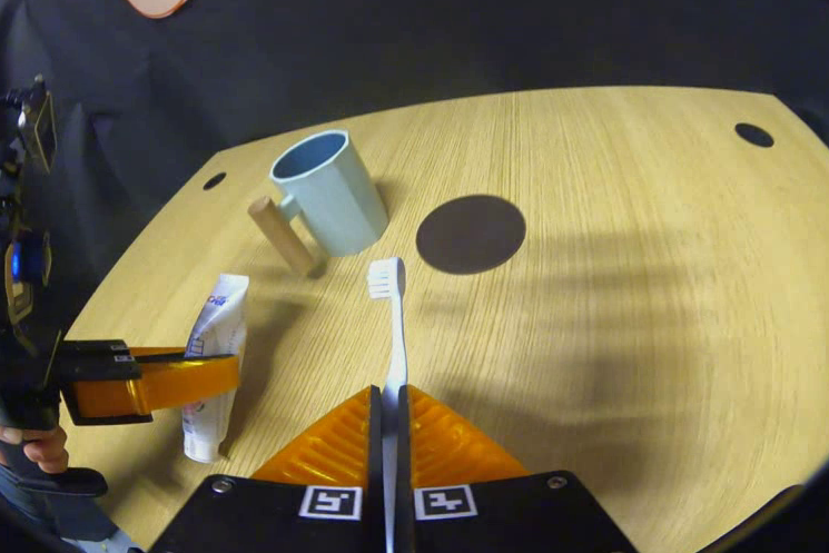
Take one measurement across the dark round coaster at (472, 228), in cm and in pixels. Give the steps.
True size ≈ 9.2 cm
Edges: (418, 247), (525, 221)
Size in the image = √((525 - 418)² + (247 - 221)²) = 110 px
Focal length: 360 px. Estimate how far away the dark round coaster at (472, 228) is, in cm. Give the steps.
Depth = focal length · true size / size in the image = 360 · 9.2 / 110 = 30.1 cm
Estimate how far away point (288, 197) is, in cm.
27.0
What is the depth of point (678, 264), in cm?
18.8
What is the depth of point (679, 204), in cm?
21.9
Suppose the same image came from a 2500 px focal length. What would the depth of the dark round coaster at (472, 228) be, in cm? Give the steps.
Depth = focal length · true size / size in the image = 2500 · 9.2 / 110 = 209.1 cm
